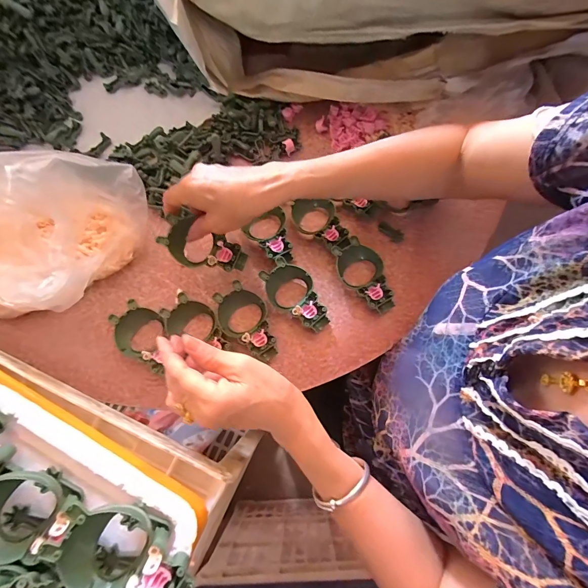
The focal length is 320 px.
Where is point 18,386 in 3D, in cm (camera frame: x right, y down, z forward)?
(-24.9, 8.4, 28.6)

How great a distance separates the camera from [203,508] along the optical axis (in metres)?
0.260

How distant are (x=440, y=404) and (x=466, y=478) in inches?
2.21

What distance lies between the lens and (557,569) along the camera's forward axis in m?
0.167

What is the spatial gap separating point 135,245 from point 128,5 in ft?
1.358

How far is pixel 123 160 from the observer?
0.448 metres

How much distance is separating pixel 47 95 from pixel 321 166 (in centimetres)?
47.1

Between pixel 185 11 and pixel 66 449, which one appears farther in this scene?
pixel 185 11

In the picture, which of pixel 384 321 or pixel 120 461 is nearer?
pixel 120 461

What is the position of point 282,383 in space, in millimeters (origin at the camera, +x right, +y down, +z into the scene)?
(-11, 81, 286)

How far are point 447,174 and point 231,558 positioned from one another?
85.5 centimetres

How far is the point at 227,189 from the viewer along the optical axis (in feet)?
1.015

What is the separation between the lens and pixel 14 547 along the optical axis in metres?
0.228

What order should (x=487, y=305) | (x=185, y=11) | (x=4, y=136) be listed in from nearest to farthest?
(x=487, y=305)
(x=185, y=11)
(x=4, y=136)

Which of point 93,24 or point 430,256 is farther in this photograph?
point 93,24

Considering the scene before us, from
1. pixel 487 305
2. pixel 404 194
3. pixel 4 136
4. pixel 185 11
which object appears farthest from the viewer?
pixel 4 136

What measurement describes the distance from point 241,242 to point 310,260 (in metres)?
0.100

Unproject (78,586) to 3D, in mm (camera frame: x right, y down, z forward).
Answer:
(-144, 196, 211)

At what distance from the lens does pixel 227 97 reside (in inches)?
18.81

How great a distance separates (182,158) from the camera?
463 mm

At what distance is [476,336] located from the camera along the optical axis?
253 mm

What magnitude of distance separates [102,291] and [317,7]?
0.434 m

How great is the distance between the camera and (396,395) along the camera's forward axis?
339mm
